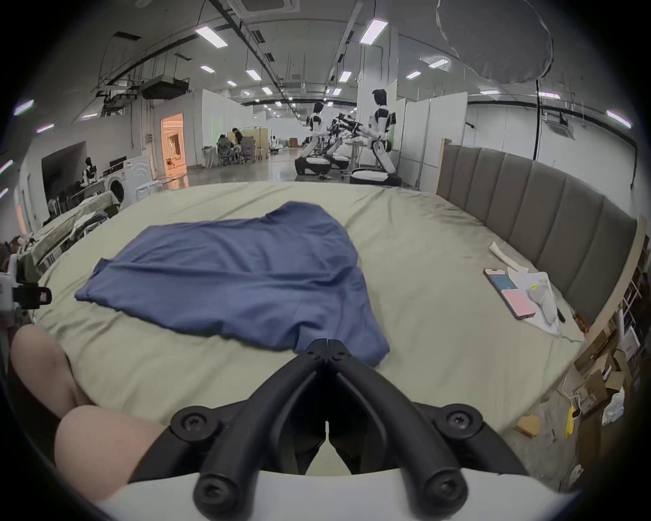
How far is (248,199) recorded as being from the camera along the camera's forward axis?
70.9 cm

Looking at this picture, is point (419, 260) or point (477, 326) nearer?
point (477, 326)

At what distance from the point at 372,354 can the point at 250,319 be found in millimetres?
156

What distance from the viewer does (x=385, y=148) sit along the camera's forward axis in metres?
2.31

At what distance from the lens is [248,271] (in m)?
0.33

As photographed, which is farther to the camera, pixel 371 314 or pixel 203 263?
pixel 203 263

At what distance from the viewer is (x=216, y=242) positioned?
413mm

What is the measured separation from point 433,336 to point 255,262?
0.33m

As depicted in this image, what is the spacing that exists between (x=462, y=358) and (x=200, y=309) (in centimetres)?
37.6

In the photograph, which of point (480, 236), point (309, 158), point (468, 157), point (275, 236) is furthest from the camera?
point (309, 158)

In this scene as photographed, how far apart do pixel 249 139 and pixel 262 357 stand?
731.8 cm

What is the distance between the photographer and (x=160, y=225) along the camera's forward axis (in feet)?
1.64

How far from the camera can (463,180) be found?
78.4 centimetres

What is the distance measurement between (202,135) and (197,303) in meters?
7.96

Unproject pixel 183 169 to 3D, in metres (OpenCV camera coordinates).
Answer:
(-5.644, -3.634, 5.809)

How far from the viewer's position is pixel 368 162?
5.25 meters

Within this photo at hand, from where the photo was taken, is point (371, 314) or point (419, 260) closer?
point (371, 314)

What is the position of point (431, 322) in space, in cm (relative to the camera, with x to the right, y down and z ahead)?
(16.0, 9.4, 25.4)

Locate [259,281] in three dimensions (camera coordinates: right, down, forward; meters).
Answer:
(-0.103, 0.033, 0.292)

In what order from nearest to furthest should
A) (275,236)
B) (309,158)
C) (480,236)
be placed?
1. (275,236)
2. (480,236)
3. (309,158)

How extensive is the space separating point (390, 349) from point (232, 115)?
951.0 cm

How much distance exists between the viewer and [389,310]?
27.4cm

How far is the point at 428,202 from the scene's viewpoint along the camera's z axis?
2.828ft
